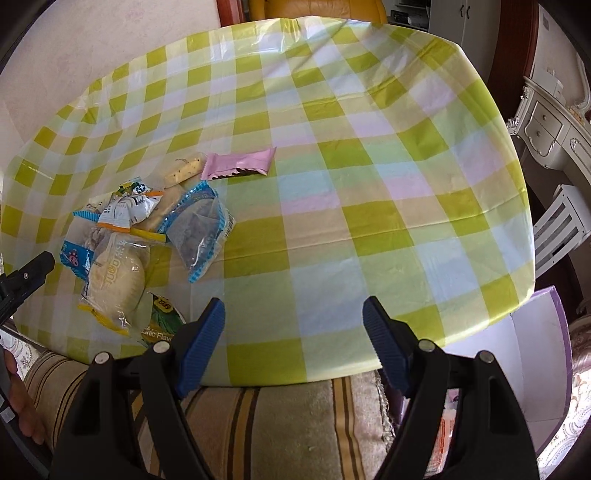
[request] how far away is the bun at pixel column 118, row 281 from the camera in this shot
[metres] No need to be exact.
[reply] Estimated at 0.15 metres.
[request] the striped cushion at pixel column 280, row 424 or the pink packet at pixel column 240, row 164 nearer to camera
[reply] Should be the striped cushion.
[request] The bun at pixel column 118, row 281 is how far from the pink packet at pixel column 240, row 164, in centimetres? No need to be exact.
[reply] About 17 centimetres apart.
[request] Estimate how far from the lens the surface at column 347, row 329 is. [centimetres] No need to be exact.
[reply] 15 centimetres from the camera.
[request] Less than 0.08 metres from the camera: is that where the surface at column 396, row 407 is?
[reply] nope
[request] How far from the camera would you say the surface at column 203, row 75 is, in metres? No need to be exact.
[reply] About 0.37 metres from the camera.
